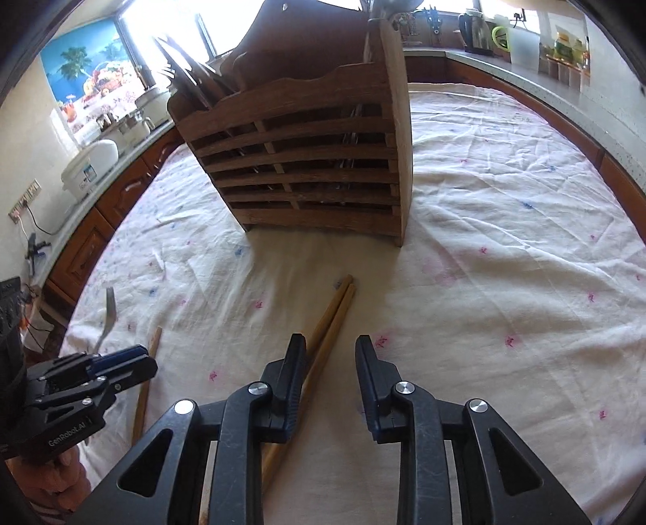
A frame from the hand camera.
Is the point at (328, 452) located more distant from the camera compared to the point at (404, 167)? Write 1 for yes and 0 for no.
0

Measure the point at (328, 452) to the point at (330, 126), straight line. Measure in cm. Round it.
16 cm

Where along the depth axis is the point at (525, 241), counting from the camera, in cm? Round it.
14 cm

How far would I have to move to get from the point at (216, 309) to the point at (420, 209) in a straight line, in cm? Round it.
17 cm

the depth at the point at (330, 126), in cm? Round it.
11 cm

Tell me if the point at (420, 209) is nearer to the camera than 10 cm. Write 1 for yes and 0 for no.
0

The point at (216, 309) is less than 10 cm from camera, true? Write 1 for yes and 0 for no.
0

Give the 3D distance separating the point at (404, 167) and the point at (268, 231). Measure in cm. Round it.
12 cm

